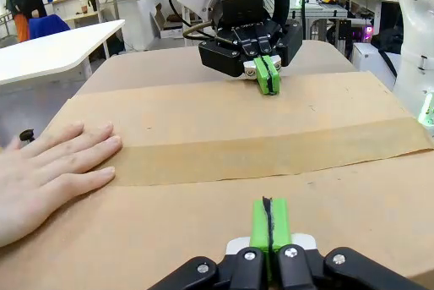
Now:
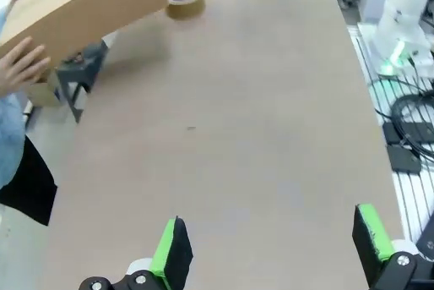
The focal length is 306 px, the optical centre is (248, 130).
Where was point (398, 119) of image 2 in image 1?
out of view
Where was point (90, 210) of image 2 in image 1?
out of view
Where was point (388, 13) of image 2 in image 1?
[410, 62]
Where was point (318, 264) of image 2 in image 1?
out of view
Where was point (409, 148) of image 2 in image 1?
out of view
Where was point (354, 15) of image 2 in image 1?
hidden
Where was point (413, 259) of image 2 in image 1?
on the gripper
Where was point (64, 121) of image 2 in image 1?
hidden
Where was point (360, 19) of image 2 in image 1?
hidden
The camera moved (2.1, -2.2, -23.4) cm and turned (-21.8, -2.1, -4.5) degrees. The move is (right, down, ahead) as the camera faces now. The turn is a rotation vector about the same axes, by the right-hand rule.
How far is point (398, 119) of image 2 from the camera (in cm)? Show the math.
In image 1: out of view, so can't triangulate
Estimated depth ≈ 72.1 cm
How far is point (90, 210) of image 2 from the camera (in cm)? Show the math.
In image 1: out of view, so can't triangulate
Estimated depth ≈ 45.4 cm
